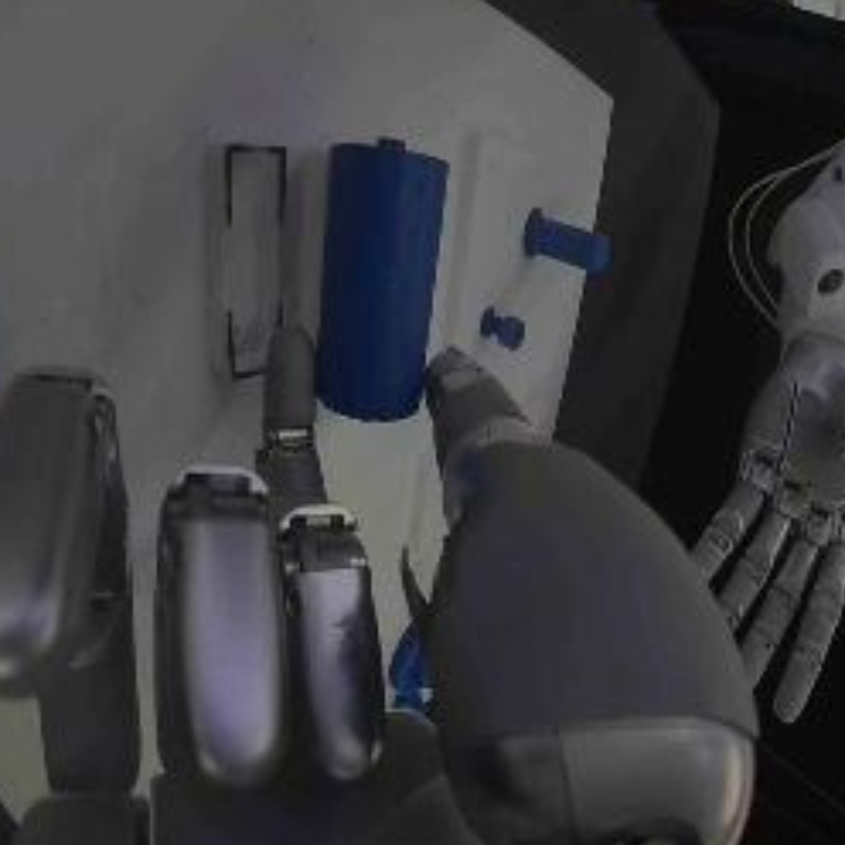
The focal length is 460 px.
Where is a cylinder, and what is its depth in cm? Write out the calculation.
Pixel: (383, 264)
Edges: (325, 275), (433, 286)
Span in pixels = √((433 − 325)² + (286 − 275)²) = 109 px
True span ≈ 3.0 cm
Distance from the camera = focal length × true span / span in pixels = 460 × 3.0 / 109 = 12.7 cm
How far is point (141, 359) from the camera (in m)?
0.12
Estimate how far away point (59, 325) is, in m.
0.10
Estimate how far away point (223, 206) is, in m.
0.12
